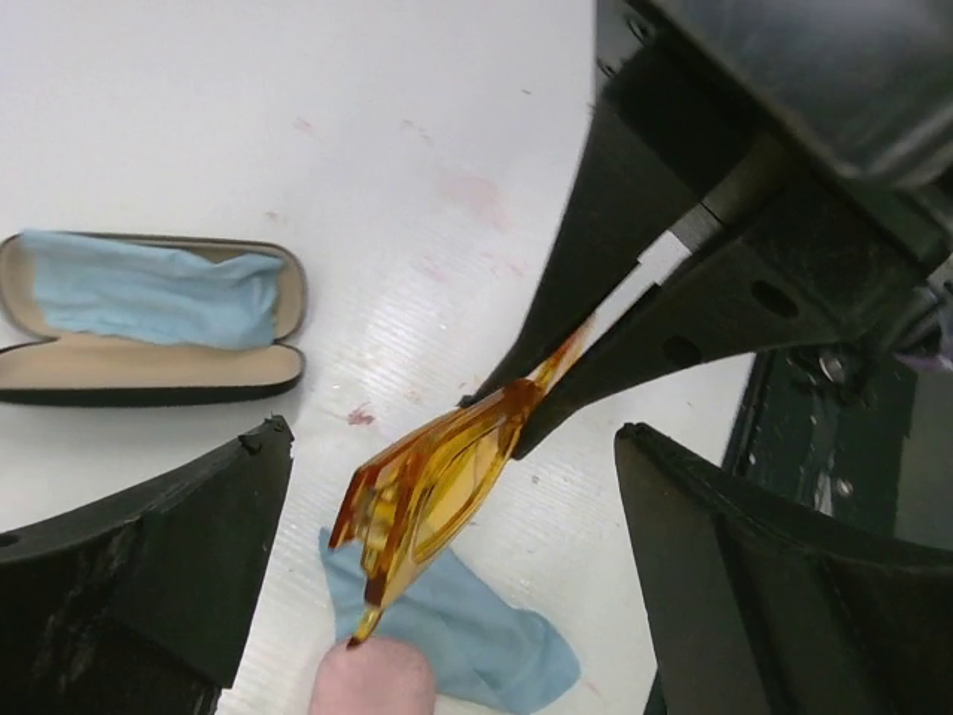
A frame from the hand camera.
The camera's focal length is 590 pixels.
lateral correction for the light-blue cloth seen at (121,289):
Left 19.9 cm.
the case seen at (64,368) left or right of hand:
Left.
the case seen at (64,368) approach depth from the gripper tips:
11.1 cm.
remaining stroke from the gripper tips to the light-blue cloth seen at (121,289):
16.4 cm.
